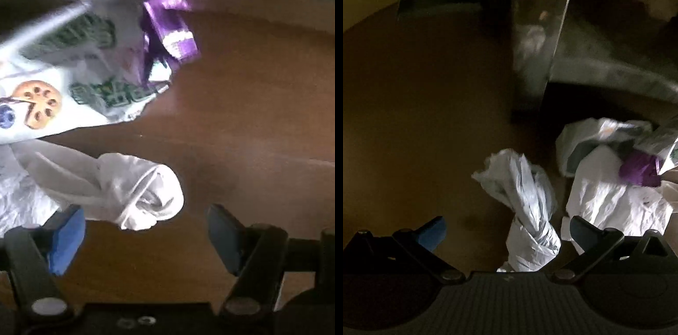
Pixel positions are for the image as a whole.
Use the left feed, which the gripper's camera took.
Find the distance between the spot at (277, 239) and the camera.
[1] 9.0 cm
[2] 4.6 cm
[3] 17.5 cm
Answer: 1
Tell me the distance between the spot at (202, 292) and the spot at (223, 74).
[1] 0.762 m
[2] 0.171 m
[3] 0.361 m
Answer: 2
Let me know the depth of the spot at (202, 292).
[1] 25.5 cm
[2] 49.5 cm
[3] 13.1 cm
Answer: 1
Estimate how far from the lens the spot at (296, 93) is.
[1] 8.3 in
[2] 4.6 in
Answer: 1
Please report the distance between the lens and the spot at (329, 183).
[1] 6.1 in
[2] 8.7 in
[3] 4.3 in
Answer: 2
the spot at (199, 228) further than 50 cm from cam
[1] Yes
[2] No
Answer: 2
